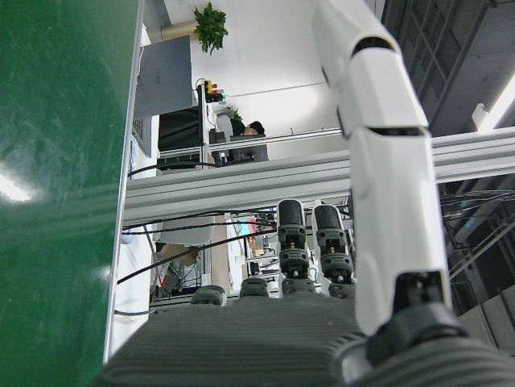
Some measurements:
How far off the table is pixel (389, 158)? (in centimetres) Measured up from the table, pixel (389, 158) is at 17.5 centimeters.
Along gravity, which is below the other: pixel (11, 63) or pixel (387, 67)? The one that's lower is pixel (11, 63).
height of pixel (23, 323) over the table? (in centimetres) Pixel (23, 323) is 0.0 centimeters above the table.
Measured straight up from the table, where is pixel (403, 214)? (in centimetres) Measured up from the table, pixel (403, 214) is at 17.6 centimeters.
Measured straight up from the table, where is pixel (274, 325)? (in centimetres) Measured up from the table, pixel (274, 325) is at 14.0 centimeters.
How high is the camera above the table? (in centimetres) The lens's height over the table is 14.2 centimeters.
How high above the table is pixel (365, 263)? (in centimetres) Pixel (365, 263) is 16.6 centimeters above the table.
